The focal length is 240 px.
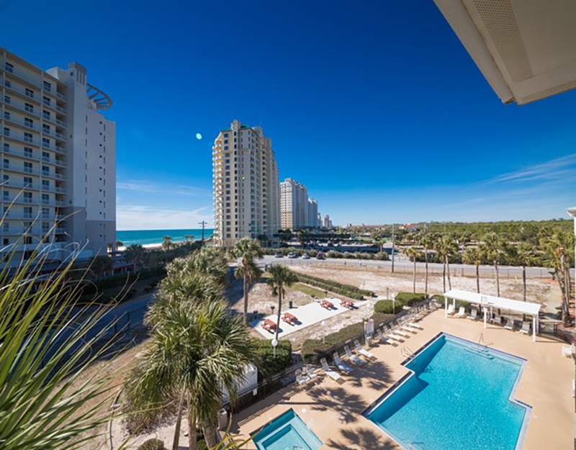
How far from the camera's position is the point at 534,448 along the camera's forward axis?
816 cm

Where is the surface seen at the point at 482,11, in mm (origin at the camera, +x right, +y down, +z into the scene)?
(1671, -1836, 2051)

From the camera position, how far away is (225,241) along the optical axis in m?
61.2

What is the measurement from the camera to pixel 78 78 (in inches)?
1400

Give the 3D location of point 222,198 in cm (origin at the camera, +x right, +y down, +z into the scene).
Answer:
(-1708, -698, 6241)

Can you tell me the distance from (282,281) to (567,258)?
22008 mm

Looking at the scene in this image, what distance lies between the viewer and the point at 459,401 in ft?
36.7

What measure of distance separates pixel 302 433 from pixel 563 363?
14.8 meters

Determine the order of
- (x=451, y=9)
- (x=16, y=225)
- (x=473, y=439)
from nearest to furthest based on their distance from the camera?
1. (x=451, y=9)
2. (x=473, y=439)
3. (x=16, y=225)

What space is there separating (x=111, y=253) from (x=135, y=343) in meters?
32.8

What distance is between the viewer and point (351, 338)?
573 inches

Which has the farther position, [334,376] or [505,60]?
[334,376]

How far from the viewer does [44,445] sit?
5.83ft

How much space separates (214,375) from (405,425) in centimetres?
887

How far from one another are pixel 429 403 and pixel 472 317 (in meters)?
11.1

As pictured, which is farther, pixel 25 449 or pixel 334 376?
pixel 334 376

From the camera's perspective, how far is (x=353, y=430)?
8711 mm

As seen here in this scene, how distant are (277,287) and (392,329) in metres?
8.68

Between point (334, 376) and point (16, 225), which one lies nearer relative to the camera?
point (334, 376)

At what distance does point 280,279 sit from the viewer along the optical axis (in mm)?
15492

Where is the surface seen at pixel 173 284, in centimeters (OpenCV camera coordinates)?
(-511, 264, 1066)

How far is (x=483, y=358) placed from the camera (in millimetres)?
13914

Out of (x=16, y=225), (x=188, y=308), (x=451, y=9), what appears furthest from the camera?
(x=16, y=225)
